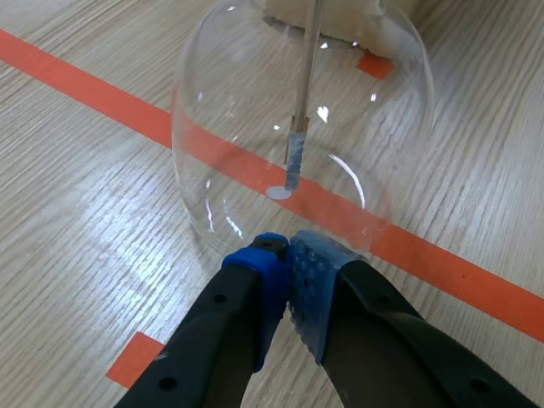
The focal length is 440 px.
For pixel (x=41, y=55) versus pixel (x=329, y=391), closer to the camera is pixel (x=329, y=391).
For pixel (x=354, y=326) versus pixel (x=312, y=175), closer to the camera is pixel (x=354, y=326).
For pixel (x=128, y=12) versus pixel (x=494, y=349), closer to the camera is pixel (x=494, y=349).
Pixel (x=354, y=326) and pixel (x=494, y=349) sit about 9.9 cm from each other.
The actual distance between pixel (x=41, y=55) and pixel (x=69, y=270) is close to 14.9 cm.
